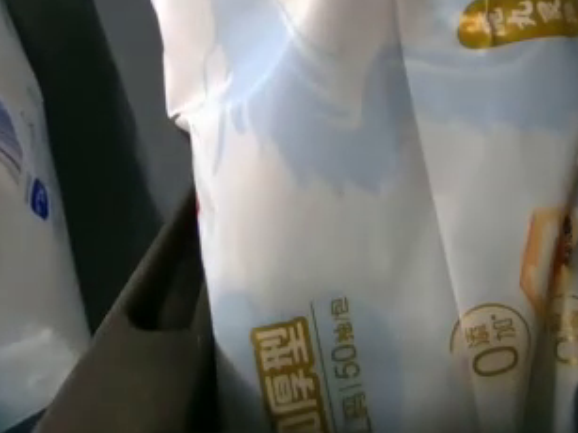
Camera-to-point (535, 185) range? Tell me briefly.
About 8.3 centimeters from the camera.

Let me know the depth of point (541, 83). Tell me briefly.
Around 7.9 centimeters.

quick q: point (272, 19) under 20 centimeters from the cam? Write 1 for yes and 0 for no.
1

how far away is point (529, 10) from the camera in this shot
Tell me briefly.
It's about 7.6 centimeters away.

